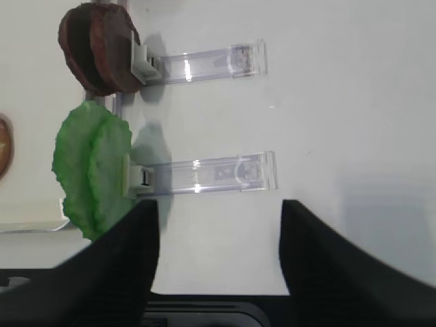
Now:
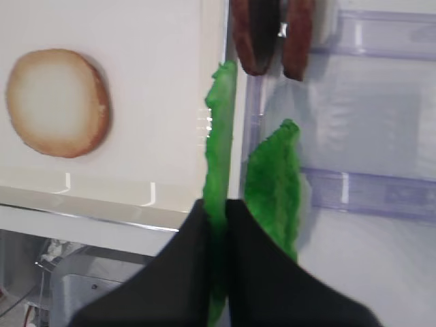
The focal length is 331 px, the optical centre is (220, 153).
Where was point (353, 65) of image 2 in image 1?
[181, 88]
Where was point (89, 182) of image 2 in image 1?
out of view
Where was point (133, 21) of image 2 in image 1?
[32, 85]
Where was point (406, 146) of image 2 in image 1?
[225, 136]
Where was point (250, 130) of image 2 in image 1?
hidden
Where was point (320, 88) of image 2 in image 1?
[161, 107]
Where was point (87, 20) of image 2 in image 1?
[1, 90]
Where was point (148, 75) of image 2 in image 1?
[41, 119]
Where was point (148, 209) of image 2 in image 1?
[35, 224]
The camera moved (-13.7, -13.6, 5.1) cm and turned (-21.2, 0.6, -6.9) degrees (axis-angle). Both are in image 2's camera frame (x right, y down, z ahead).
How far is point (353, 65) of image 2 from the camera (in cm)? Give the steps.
In image 1: (181, 88)
Lens distortion: small
Corrected for the turn = (181, 88) rotated by (21.2, -0.6, 6.9) degrees = (188, -62)
Disparity in x = 188 - 353 = -165 px
Pixels from centre = 188 - 220 = -32 px
Depth = (focal length * move right - pixels from centre * move ahead) / disparity = (331 * (-13.7) - (-32) * 5.1) / (-165) = (-4534.7 - (-163.2)) / (-165) = -4371.5 / (-165) = 26.5 cm
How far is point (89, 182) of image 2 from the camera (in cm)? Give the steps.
In image 1: out of view, so can't triangulate
Depth by eye ~ 31.9 cm
